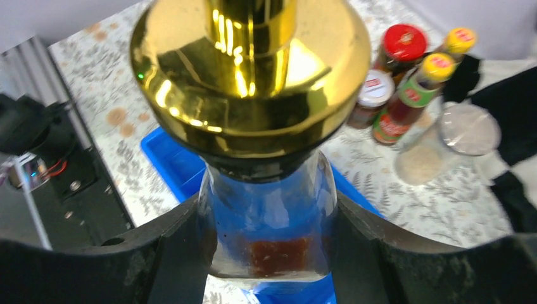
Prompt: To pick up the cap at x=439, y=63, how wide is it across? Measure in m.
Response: 0.03

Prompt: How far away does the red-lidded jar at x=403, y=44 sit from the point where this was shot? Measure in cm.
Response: 40

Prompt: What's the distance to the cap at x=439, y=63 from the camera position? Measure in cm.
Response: 32

